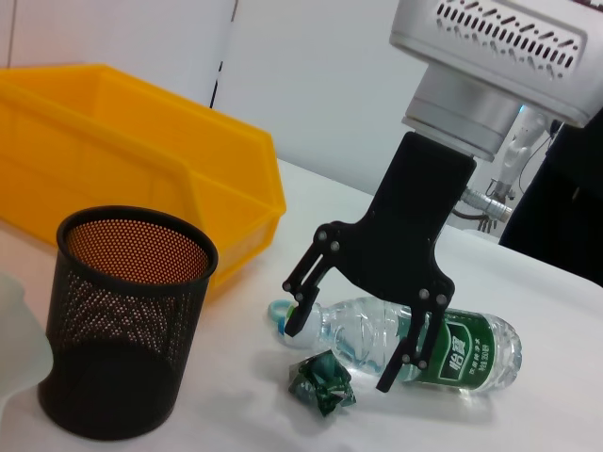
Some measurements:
the yellow trash can at x=123, y=159 depth from viewpoint ... 40.4 cm.
point x=352, y=420-point x=364, y=131 closer to camera ... Point x=352, y=420.
relative depth point x=383, y=65 wrt point x=100, y=27 ... 24.1 cm.
